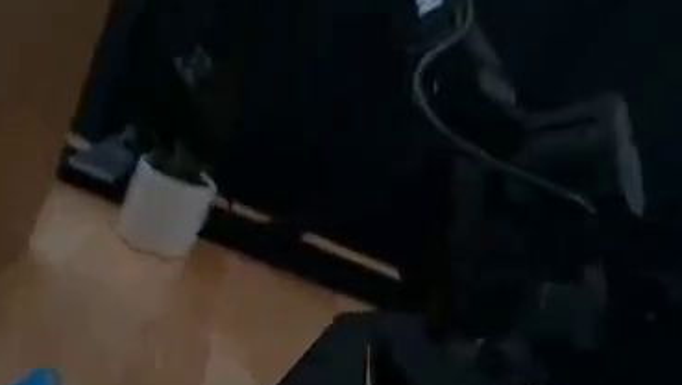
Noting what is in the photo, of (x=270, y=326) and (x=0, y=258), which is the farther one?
(x=270, y=326)

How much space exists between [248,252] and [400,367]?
1.907ft

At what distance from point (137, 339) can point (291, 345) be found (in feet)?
0.459

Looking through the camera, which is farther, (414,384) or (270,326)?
(270,326)

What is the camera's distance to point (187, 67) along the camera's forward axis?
0.595 m

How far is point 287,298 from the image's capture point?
58.5 cm

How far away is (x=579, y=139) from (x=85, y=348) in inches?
13.11

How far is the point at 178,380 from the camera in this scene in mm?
379

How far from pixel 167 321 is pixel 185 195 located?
139mm

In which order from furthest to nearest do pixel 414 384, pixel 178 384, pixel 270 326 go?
pixel 270 326, pixel 178 384, pixel 414 384

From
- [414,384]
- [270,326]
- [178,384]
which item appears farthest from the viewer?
[270,326]

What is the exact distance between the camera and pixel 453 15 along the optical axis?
0.454 meters

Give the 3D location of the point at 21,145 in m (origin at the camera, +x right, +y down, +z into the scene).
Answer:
(-0.203, -0.030, 0.370)

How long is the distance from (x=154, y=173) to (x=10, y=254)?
155 mm

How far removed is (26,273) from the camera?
413 mm

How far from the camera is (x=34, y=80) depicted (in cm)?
35.5

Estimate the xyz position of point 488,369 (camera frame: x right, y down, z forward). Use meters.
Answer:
(0.094, 0.113, 0.379)

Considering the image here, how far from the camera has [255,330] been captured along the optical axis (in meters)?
0.491

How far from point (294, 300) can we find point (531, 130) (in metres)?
0.295

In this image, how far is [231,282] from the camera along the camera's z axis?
0.562m

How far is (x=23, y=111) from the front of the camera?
35.6cm

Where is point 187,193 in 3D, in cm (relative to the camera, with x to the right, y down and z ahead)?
(-14.1, 0.1, 54.3)
